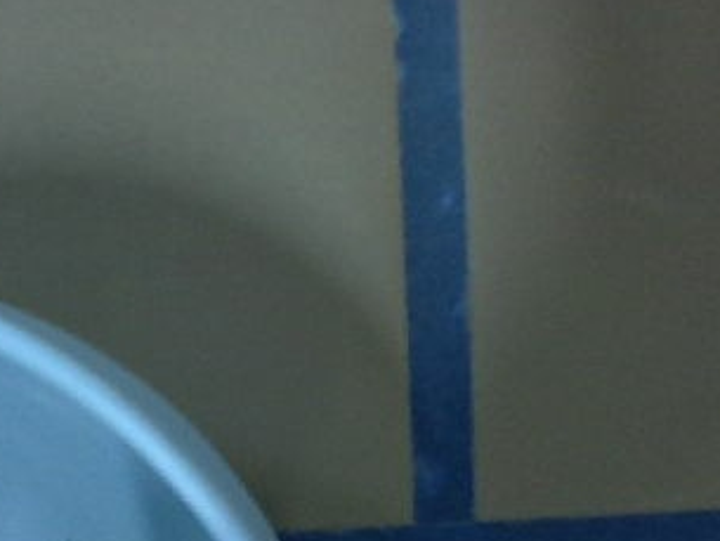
What's the z-distance of point (225,407) from the camera (millimeters)? Roughly is fine. Answer in JSON. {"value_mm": 183}
At what distance from the camera does point (480,431) appear (millimeters)? Roughly is fine. Answer in JSON. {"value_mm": 181}
please estimate depth for point (190,105)
In millimeters, please. Roughly is fine. Answer in JSON. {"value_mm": 177}
Judge whether point (633,107) lies more than 400 millimeters away from the camera. Answer in JSON. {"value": false}
Kindly provide the distance between point (138,322) and point (190,105). In millimeters, please. Roughly is fine. Answer in JSON. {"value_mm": 37}
Can you tell how far point (218,34) is from the camera (millimeters)? Roughly is fine. Answer in JSON. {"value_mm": 176}
